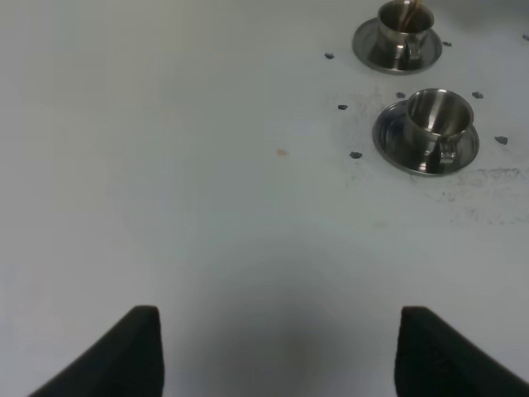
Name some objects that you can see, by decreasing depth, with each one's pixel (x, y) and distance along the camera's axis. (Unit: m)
metal saucer: [364, 47], 0.542 m
metal cup: [403, 27], 0.536 m
metal saucer: [388, 133], 0.472 m
metal cup: [436, 119], 0.462 m

